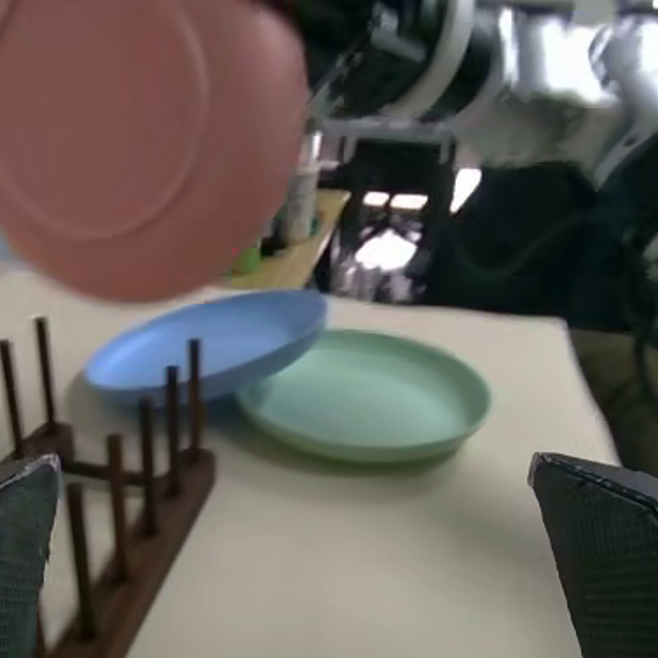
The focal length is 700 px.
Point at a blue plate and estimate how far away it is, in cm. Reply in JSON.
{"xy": [253, 335], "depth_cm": 57.0}
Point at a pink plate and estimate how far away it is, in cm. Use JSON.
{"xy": [194, 143], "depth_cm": 25.5}
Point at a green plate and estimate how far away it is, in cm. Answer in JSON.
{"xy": [374, 398], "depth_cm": 52.1}
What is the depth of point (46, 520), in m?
0.10
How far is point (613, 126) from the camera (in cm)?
33.7
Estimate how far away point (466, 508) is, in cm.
39.7
